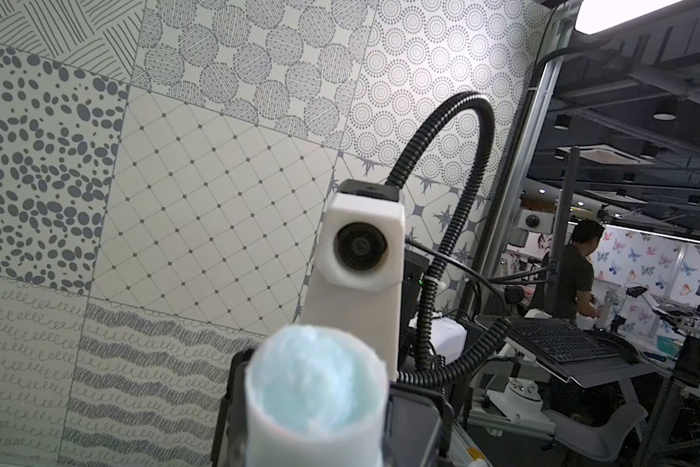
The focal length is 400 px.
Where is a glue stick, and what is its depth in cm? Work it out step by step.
Pixel: (316, 385)
Edge pixels: (245, 457), (381, 465)
Size in pixels = √((381 − 245)² + (465 − 457)²) = 136 px
Actual size ≈ 2.3 cm
Distance from the camera = focal length × actual size ÷ size in pixels = 400 × 2.3 ÷ 136 = 6.8 cm
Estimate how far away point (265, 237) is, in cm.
70.4
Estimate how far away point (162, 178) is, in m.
0.67
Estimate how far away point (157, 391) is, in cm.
72.1
